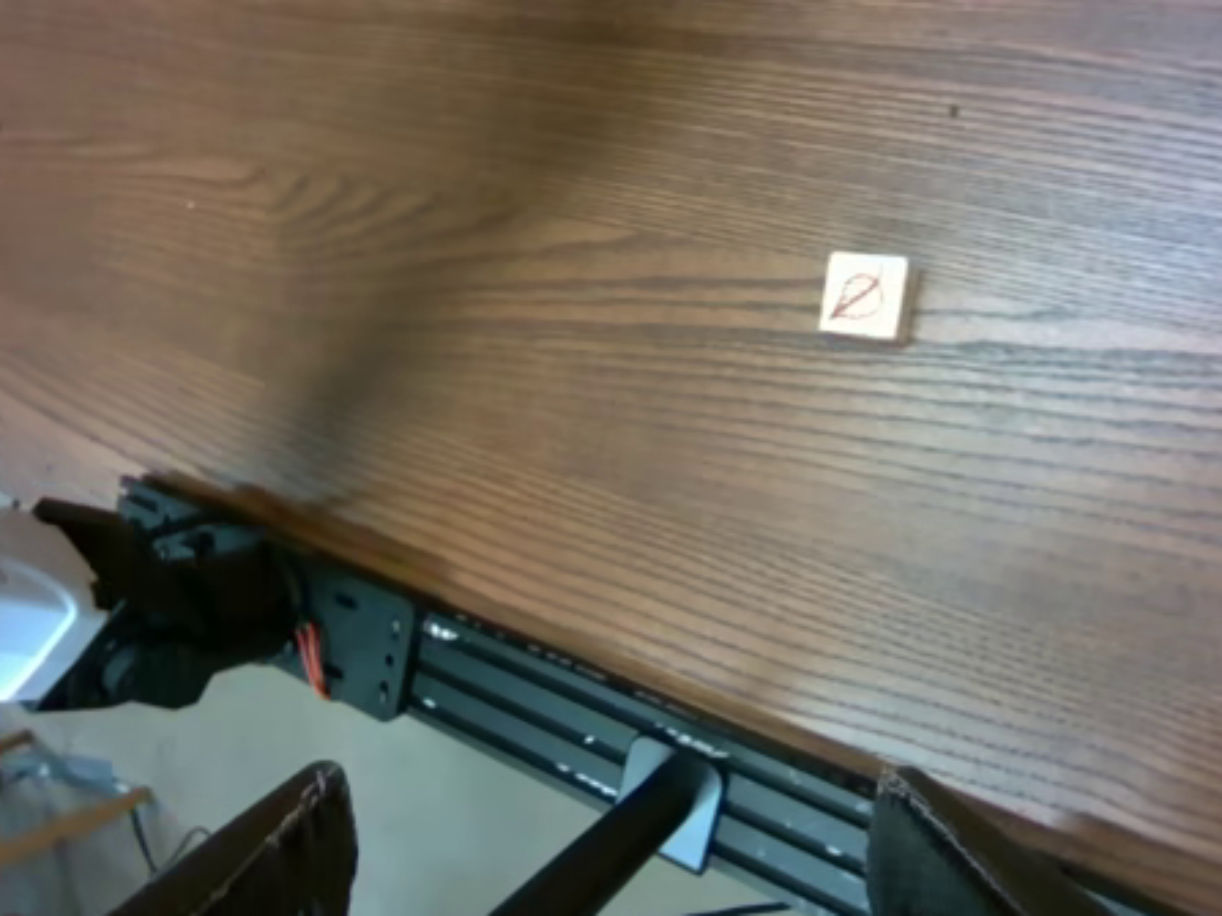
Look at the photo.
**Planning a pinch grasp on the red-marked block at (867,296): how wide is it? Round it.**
Around 3 centimeters

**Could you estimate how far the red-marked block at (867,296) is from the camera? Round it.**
Around 34 centimeters

